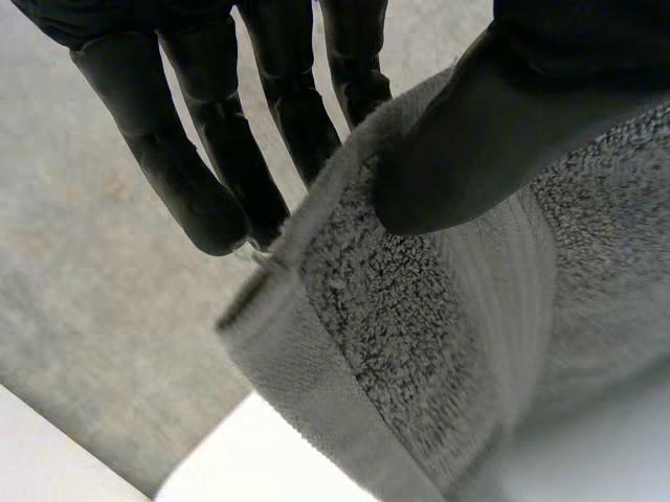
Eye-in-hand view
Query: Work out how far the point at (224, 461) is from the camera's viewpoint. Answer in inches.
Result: Its depth is about 24.6 inches.
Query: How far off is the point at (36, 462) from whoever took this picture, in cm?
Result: Close to 54.4 centimetres.
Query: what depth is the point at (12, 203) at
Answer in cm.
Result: It's roughly 60.2 centimetres from the lens.
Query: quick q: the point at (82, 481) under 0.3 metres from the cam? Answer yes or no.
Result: No
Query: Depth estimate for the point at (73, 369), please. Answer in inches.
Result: Estimated at 25.2 inches.
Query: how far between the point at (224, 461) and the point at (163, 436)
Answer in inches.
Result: It's about 5.5 inches.
